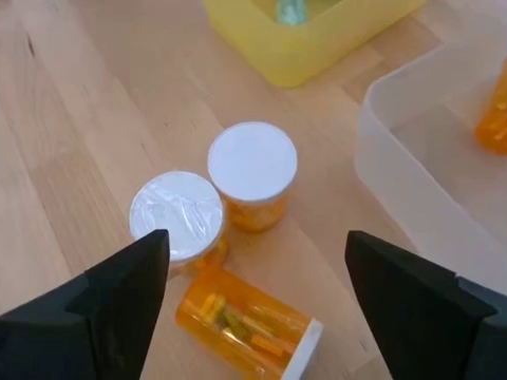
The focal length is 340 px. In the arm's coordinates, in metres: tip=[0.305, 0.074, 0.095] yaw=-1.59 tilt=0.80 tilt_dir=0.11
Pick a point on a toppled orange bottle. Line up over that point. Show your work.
Toppled orange bottle: at (258, 333)
Spot straight below the gripper: (273, 295)
Gap right in the picture ≈ -0.008 m
Gap up in the picture ≈ -0.022 m
Picture right, in the arm's axes = (cos(yaw), sin(yaw)) = (cos(-1.59), sin(-1.59)) = (-0.019, -1.000)
Picture up, in the arm's axes = (-sin(yaw), cos(yaw)) = (1.000, -0.019)
Move = gap right × picture right + gap up × picture up = -0.008 × (-0.019, -1.000) + (-0.022) × (1.000, -0.019) = (-0.022, 0.008) m
Target = tip + move = (0.305, 0.074) + (-0.022, 0.008) = (0.283, 0.082) m
Length of the move = √((-0.022)² + 0.008²) = 0.023 m
Already lined up (within 0.02 m)? 0.023 ≥ 0.02, so no
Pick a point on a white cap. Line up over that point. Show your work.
White cap: at (254, 152)
Spot straight below the gripper: (273, 295)
Gap right in the picture ≈ -0.005 m
Gap up in the picture ≈ 0.059 m
Picture right, in the arm's axes = (cos(yaw), sin(yaw)) = (cos(-1.59), sin(-1.59)) = (-0.019, -1.000)
Picture up, in the arm's axes = (-sin(yaw), cos(yaw)) = (1.000, -0.019)
Move = gap right × picture right + gap up × picture up = -0.005 × (-0.019, -1.000) + 0.059 × (1.000, -0.019) = (0.059, 0.004) m
Target = tip + move = (0.305, 0.074) + (0.059, 0.004) = (0.364, 0.078) m
Length of the move = √(0.059² + 0.004²) = 0.059 m
Already lined up (within 0.02 m)? 0.059 ≥ 0.02, so no
